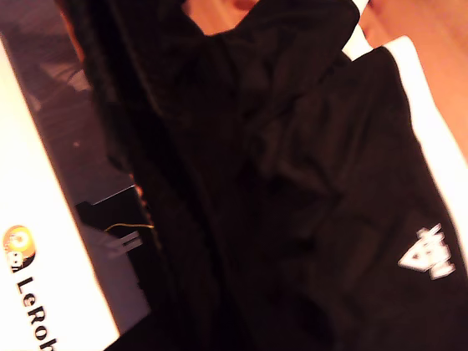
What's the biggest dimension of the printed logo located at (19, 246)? I make the printed logo located at (19, 246) about 4.6 centimetres.
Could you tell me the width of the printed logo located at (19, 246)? The printed logo located at (19, 246): about 3.2 centimetres.
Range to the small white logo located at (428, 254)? Estimated at 34.0 centimetres.
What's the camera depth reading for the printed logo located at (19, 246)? Maybe 41.3 centimetres.
